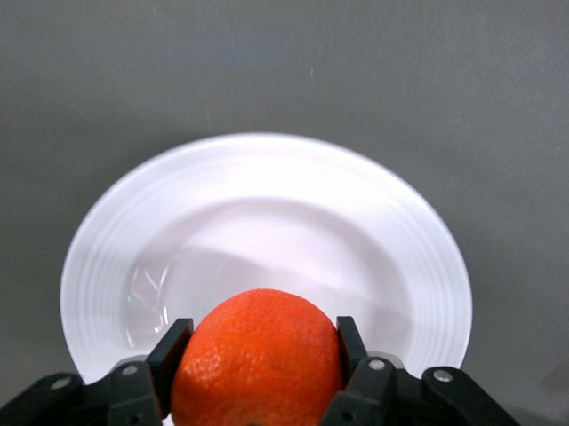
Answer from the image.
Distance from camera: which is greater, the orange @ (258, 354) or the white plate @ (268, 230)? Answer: white plate
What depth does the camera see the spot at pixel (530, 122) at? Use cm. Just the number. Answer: 18.0
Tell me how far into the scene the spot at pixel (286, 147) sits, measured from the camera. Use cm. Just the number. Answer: 15.4
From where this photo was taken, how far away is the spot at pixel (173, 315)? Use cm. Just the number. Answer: 20.1
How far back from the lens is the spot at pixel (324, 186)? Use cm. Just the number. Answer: 16.3
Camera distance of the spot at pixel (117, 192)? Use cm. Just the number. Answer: 16.2
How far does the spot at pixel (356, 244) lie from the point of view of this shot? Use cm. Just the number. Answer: 18.2
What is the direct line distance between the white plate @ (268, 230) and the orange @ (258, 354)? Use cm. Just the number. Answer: 8.2
